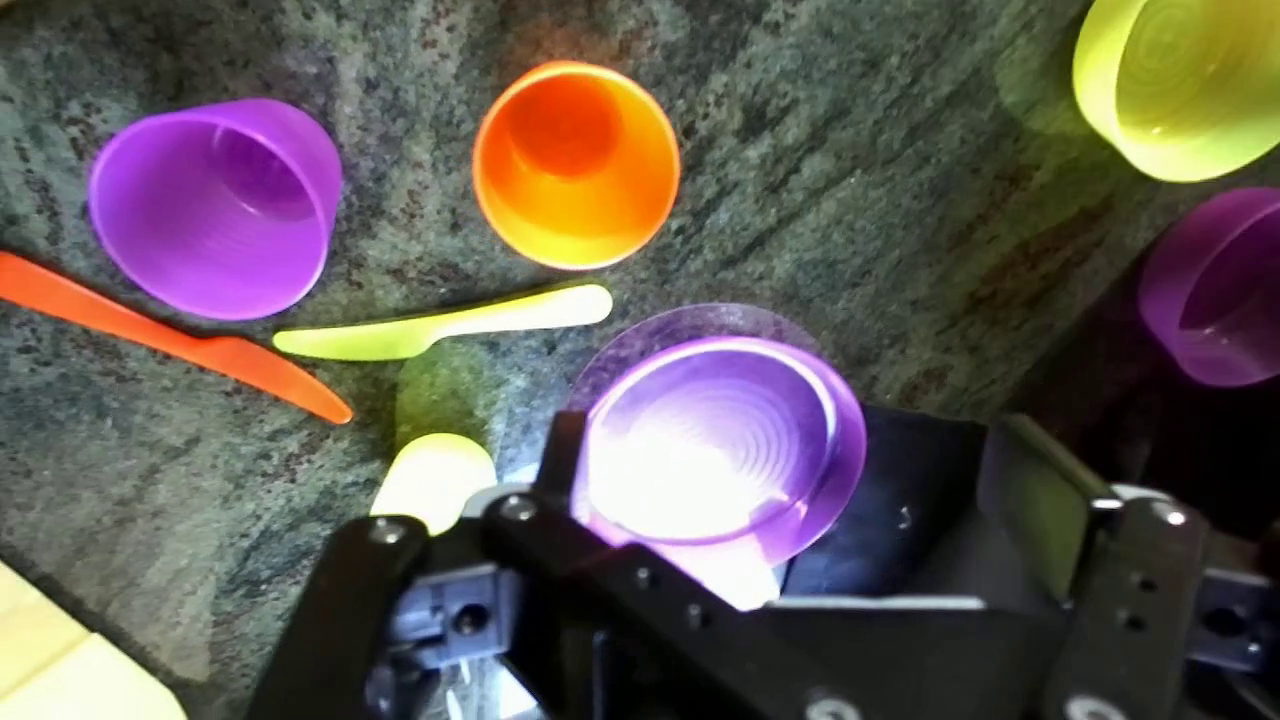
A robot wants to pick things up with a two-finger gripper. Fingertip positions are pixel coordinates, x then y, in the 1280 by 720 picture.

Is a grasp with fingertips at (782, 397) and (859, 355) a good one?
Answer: Yes

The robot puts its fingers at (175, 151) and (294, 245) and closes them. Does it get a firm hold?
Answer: No

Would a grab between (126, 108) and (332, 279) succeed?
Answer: Yes

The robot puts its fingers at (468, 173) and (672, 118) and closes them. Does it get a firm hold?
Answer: Yes

